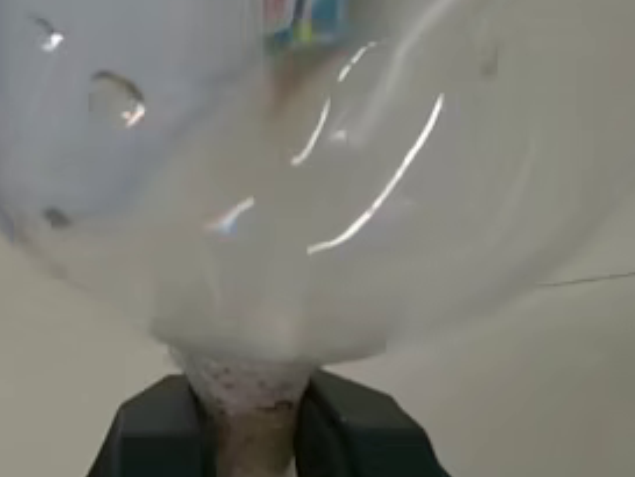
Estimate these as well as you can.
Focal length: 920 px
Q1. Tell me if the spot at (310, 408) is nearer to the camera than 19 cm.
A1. Yes.

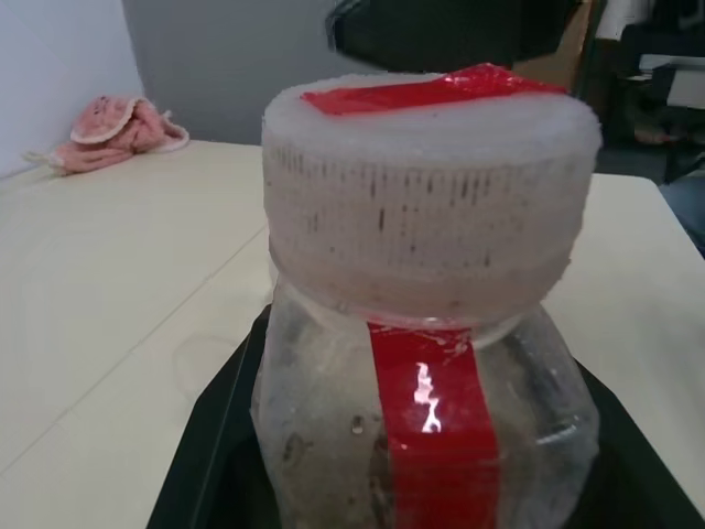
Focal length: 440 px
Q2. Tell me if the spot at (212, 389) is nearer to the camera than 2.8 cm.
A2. No.

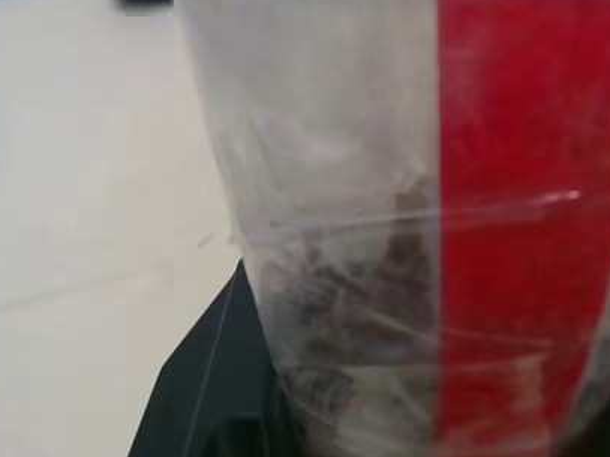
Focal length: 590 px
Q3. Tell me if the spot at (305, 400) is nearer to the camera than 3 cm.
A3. No.

